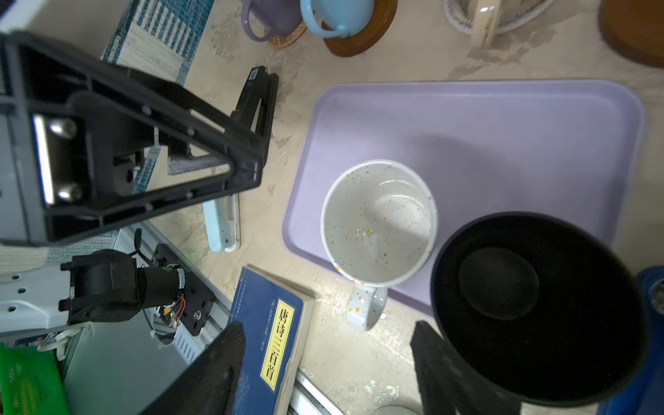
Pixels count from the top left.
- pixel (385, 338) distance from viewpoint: 24.8 centimeters.
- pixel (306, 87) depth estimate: 35.8 centimeters.
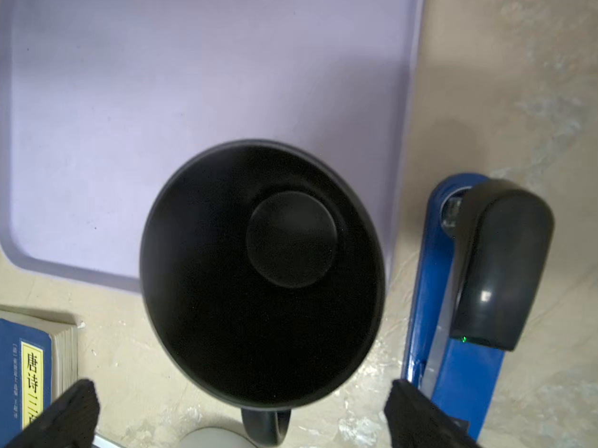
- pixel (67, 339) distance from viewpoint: 23.4 centimeters.
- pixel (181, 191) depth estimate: 12.0 centimeters.
